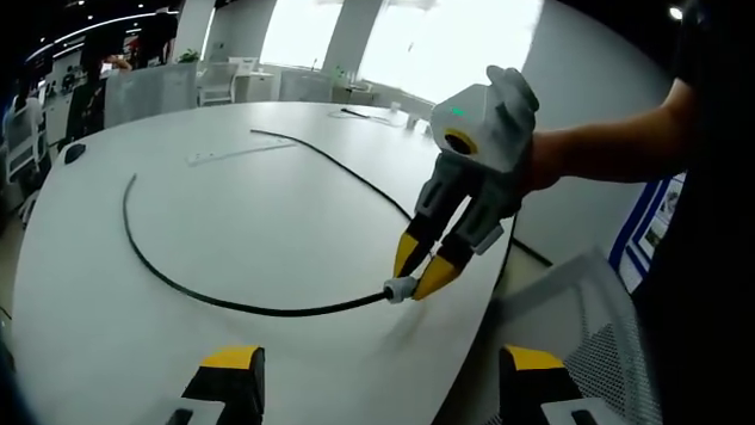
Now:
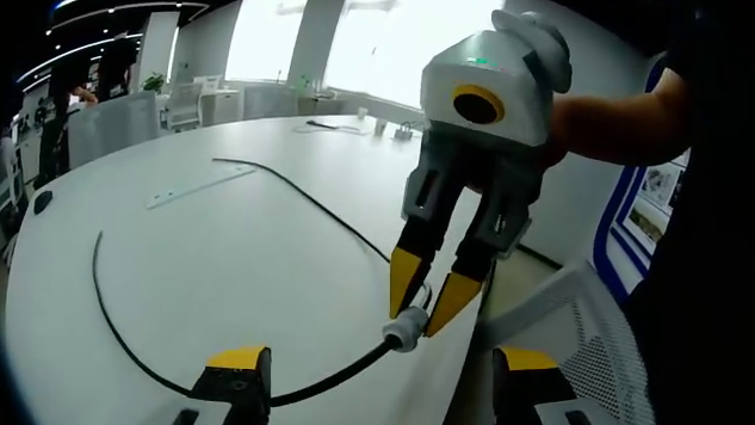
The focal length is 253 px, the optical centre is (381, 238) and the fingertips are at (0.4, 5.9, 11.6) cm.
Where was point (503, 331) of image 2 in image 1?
[517, 307]
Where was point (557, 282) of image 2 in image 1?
[567, 265]
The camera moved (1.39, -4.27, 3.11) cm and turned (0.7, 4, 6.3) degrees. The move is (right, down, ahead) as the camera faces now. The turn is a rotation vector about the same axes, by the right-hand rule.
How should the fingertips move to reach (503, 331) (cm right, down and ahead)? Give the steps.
Match in image 1: (517, 307)
Lens distortion: too large to triangulate
Depth ≈ 30.1 cm
Right of the camera ≈ 16.8 cm
Down from the camera ≈ 12.7 cm
From the fingertips = (right, down, depth) - fingertips = (16.8, 12.7, 30.1) - (0.4, 5.9, 11.6) = (16.4, 6.8, 18.5) cm
Between the fingers? no
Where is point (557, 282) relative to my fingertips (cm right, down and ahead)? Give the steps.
Match in image 1: (567, 265)
Lens distortion: too large to triangulate
Depth ≈ 25.3 cm
Right of the camera ≈ 21.7 cm
Down from the camera ≈ 5.4 cm
From the fingertips = (right, down, depth) - fingertips = (21.7, 5.4, 25.3) - (0.4, 5.9, 11.6) = (21.3, -0.5, 13.7) cm
Between the fingers? no
